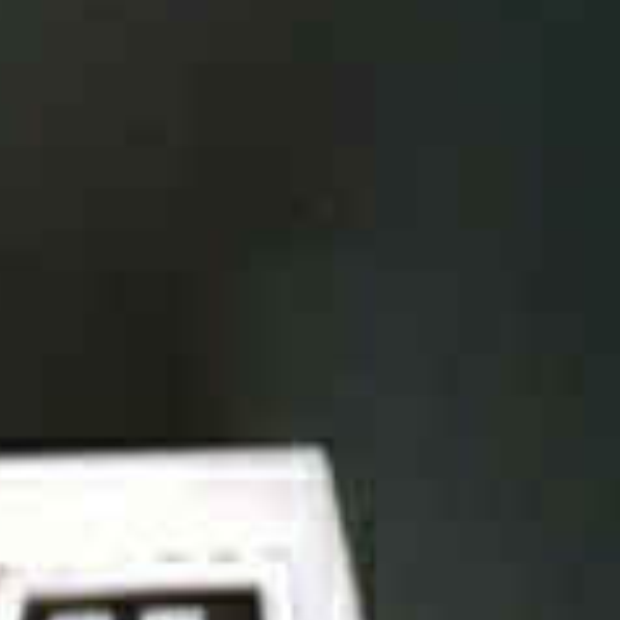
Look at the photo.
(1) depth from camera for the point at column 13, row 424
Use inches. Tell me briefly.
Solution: 4.6 in or so.
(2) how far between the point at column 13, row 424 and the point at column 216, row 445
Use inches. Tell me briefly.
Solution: It's about 1.2 in.
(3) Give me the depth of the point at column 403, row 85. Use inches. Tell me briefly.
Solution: It's roughly 4.5 in from the lens.
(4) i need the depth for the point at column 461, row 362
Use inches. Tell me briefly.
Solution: Depth: 4.8 in.
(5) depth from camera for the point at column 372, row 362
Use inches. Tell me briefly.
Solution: Around 4.8 in.
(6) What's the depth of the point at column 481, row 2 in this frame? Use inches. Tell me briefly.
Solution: I'd say 4.5 in.
